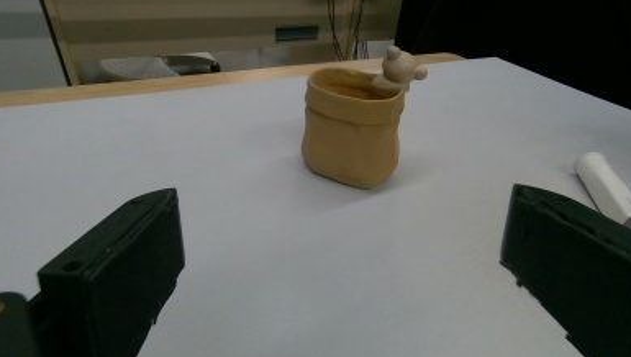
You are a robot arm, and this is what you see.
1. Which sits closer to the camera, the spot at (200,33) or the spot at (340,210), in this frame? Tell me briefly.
Pretty sure it's the spot at (340,210).
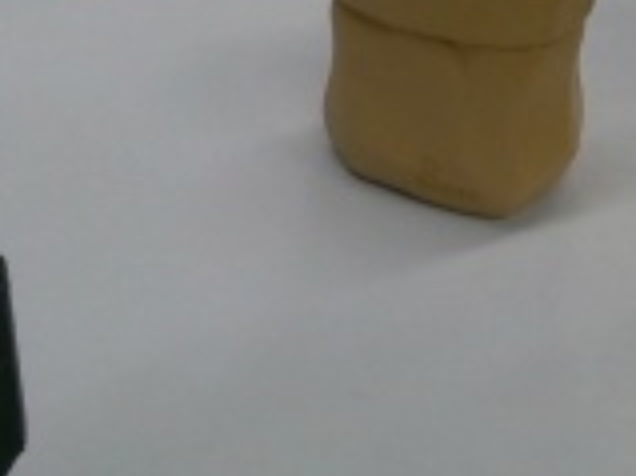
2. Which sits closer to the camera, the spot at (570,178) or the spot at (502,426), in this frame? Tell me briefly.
Pretty sure it's the spot at (502,426).
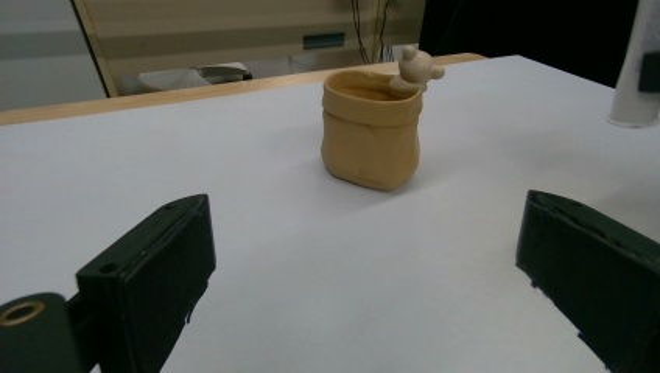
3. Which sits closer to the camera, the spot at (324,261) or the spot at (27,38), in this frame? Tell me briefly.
Pretty sure it's the spot at (324,261).
